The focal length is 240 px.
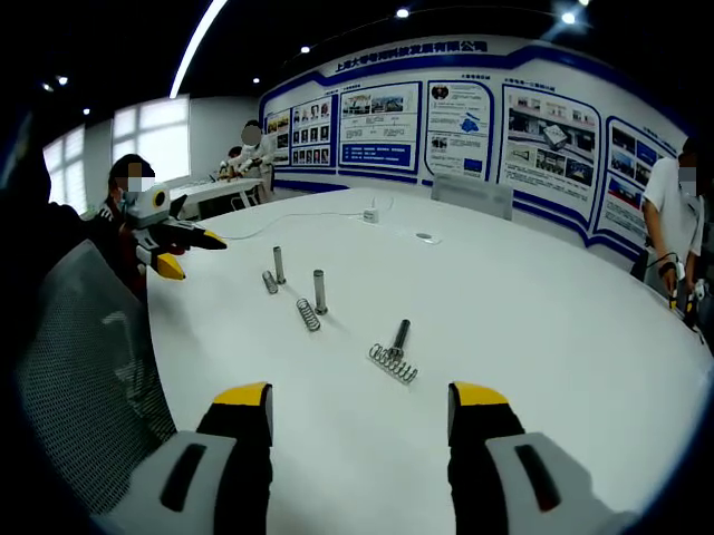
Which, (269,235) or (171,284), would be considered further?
(269,235)

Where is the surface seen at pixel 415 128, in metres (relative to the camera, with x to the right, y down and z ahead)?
(0.550, -1.491, 2.025)

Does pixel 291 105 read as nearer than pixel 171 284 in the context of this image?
No

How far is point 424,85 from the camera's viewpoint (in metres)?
1.726

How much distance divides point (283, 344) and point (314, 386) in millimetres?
66

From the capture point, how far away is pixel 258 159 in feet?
7.283

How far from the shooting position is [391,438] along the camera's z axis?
0.152 m

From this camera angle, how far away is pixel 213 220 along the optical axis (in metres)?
0.711

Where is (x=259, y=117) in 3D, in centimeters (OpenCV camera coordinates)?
(-212.0, -326.1, 374.0)

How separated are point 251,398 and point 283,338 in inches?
6.82

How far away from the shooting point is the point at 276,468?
12.1 centimetres

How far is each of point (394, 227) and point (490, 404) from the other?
0.589 meters

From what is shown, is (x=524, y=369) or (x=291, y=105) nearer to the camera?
(x=524, y=369)

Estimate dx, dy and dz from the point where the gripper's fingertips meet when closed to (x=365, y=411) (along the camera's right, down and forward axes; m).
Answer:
(-0.001, 0.055, 0.050)

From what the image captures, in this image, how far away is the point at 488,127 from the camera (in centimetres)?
156.7

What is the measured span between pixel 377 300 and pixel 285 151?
4.125 m

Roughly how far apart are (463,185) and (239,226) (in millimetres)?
1028

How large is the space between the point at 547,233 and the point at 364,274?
6.823 feet

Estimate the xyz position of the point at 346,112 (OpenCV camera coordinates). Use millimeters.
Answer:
(-194, -2076, 2477)

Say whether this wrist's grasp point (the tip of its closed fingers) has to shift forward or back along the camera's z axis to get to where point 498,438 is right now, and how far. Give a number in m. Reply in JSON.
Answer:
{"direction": "back", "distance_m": 0.073}

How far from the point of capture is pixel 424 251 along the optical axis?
0.492 meters

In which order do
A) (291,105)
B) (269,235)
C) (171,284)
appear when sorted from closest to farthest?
(171,284), (269,235), (291,105)

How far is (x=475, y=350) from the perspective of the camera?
23.9cm

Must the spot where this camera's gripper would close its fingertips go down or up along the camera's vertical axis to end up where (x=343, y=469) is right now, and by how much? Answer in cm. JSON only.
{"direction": "down", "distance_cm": 8.1}

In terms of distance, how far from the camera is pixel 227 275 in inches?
14.54

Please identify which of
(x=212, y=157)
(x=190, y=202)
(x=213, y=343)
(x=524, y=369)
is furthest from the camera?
(x=212, y=157)

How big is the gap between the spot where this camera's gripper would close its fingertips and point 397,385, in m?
0.093
